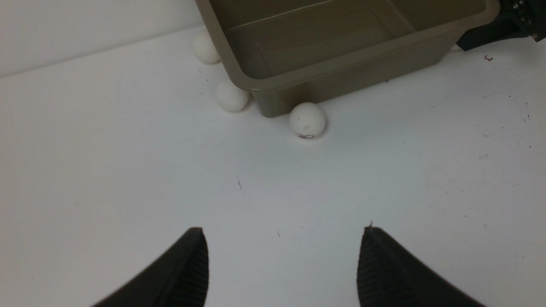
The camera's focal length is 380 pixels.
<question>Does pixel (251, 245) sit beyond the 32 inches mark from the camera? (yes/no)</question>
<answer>no</answer>
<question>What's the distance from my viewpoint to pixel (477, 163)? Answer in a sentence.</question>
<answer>The distance from the camera to pixel (477, 163) is 16.7 inches.</answer>
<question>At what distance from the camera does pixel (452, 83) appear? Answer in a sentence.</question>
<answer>Relative to the camera, pixel (452, 83) sits at a depth of 19.2 inches.</answer>
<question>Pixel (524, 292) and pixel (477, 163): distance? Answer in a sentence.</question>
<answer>Measured point to point, pixel (524, 292) and pixel (477, 163) are 5.4 inches apart.</answer>
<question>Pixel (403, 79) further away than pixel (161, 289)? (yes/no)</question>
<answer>yes</answer>
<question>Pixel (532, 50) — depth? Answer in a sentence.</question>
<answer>Pixel (532, 50) has a depth from the camera of 20.6 inches.</answer>
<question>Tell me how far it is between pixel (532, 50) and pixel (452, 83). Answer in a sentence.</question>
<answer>The distance from pixel (532, 50) to pixel (452, 83) is 5.5 inches.</answer>
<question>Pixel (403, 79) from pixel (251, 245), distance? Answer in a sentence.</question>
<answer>From pixel (403, 79) to pixel (251, 245) it is 11.4 inches.</answer>
